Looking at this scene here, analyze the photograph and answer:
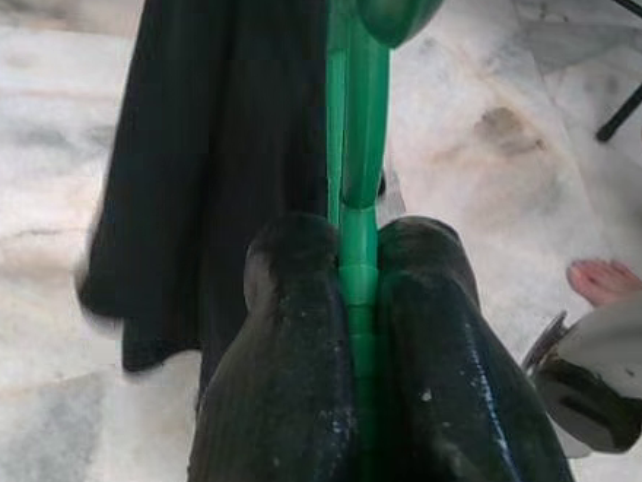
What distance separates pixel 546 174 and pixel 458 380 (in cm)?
95.9

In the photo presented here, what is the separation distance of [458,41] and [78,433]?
84.8 cm

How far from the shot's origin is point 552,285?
2.899 ft

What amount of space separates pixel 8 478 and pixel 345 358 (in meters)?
0.74

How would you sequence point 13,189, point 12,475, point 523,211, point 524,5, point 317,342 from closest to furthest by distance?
point 317,342
point 12,475
point 13,189
point 523,211
point 524,5

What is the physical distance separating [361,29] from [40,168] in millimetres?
823

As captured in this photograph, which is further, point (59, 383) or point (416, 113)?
point (416, 113)

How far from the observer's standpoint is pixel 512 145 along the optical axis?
0.95m

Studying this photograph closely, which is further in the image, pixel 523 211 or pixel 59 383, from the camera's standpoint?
pixel 523 211

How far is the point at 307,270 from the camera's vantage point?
7.5 centimetres

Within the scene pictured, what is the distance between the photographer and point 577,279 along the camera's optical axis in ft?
2.89

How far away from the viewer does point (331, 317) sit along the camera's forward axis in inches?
2.67

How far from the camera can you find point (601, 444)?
40.1cm

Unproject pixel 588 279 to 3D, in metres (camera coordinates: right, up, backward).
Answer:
(0.396, -0.057, -0.876)

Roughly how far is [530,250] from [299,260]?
2.886 ft

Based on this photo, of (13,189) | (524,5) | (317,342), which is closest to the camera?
(317,342)

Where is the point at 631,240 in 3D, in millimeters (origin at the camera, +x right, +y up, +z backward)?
(490, 1, -934)

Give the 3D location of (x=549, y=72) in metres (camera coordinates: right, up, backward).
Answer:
(0.397, 0.294, -1.017)

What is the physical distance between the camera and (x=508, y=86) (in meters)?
0.99

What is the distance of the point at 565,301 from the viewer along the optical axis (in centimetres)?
87.7

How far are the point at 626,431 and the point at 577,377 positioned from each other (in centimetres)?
4.3

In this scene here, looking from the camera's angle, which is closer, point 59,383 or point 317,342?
point 317,342

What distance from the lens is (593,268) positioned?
2.903 ft
